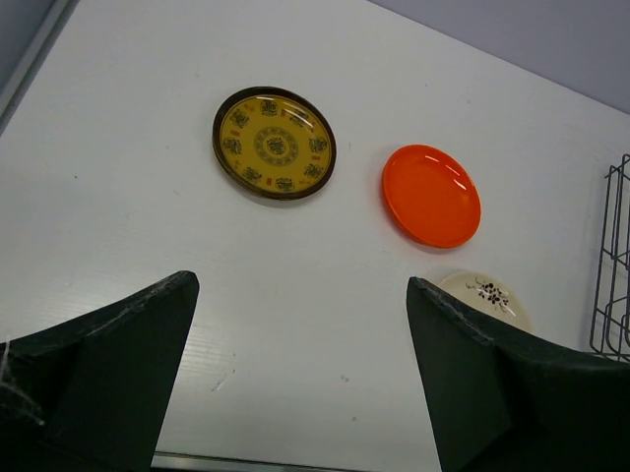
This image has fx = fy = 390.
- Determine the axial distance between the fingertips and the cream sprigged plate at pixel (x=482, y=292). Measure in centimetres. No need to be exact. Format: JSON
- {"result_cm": 18}
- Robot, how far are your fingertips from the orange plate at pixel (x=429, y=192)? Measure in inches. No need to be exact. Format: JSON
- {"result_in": 16}
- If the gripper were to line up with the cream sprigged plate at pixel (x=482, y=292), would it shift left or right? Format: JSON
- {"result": "right"}
